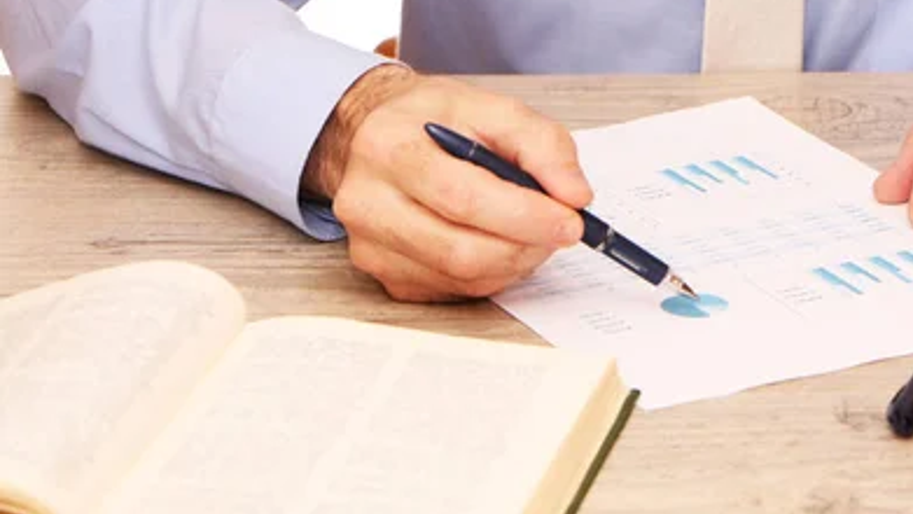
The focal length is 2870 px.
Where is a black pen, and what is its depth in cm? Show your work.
Pixel: (591, 223)
Edges: (428, 124), (694, 295)
Apparent size = √((694 - 428)² + (295 - 124)²) = 316 px
True size ≈ 13.0 cm
Distance from the camera = focal length × true size / apparent size = 2870 × 13.0 / 316 = 118.1 cm
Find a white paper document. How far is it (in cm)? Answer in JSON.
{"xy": [757, 262], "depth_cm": 122.0}
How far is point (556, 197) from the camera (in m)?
1.188
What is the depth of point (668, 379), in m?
1.126
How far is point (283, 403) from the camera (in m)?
1.062
